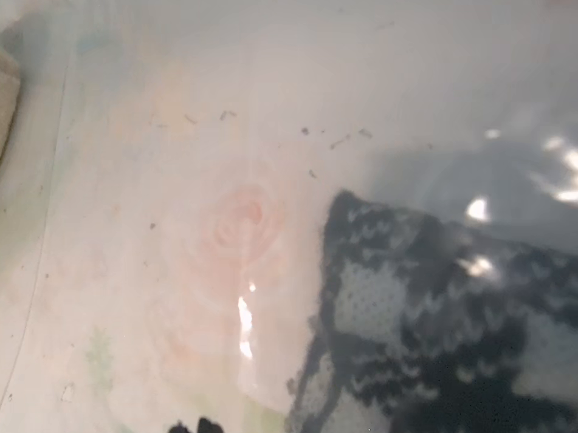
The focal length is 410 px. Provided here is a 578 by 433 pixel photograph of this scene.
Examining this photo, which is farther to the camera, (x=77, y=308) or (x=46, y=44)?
(x=46, y=44)

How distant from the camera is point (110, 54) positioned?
0.884ft

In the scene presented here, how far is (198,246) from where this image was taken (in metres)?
0.208

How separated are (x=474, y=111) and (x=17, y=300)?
28.9 centimetres

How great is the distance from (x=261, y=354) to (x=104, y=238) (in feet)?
0.398

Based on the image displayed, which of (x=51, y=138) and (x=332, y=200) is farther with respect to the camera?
(x=51, y=138)

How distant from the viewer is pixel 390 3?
0.194 metres

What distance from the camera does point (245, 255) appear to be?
0.644 ft

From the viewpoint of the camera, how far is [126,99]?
252 millimetres

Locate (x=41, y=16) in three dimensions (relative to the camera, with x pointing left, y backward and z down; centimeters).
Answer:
(21.9, -32.2, -16.8)

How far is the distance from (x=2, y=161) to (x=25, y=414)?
0.192 m

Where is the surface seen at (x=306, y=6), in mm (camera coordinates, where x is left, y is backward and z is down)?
(-7, -211, -98)

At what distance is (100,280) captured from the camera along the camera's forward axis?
0.755 feet

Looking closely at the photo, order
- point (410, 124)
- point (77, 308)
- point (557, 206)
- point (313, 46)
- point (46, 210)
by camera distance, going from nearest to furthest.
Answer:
point (557, 206) → point (410, 124) → point (313, 46) → point (77, 308) → point (46, 210)

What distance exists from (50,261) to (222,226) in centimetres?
14.0

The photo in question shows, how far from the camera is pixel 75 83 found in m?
0.280

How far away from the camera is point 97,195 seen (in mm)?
246

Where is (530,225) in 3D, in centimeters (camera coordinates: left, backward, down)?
(-7.6, -15.9, 0.3)

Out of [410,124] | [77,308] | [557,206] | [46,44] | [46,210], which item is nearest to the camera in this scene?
[557,206]

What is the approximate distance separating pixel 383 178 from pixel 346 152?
0.063ft

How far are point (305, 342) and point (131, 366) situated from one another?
3.90 inches

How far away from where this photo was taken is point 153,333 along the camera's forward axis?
20.8 cm

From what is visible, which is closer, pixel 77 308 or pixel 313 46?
pixel 313 46
